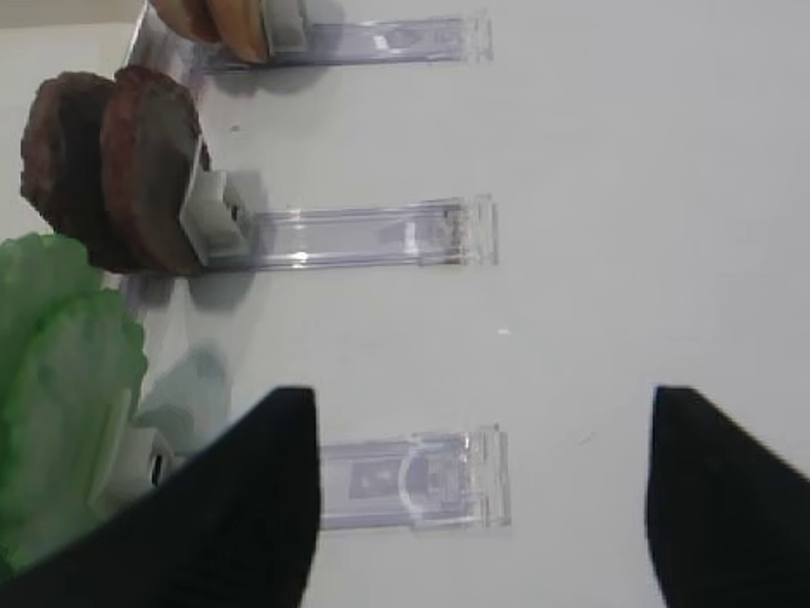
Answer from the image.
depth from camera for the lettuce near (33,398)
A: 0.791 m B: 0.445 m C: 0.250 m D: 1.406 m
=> C
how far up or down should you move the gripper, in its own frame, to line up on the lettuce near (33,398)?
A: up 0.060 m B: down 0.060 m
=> B
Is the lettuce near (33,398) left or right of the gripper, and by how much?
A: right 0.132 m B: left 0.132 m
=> B
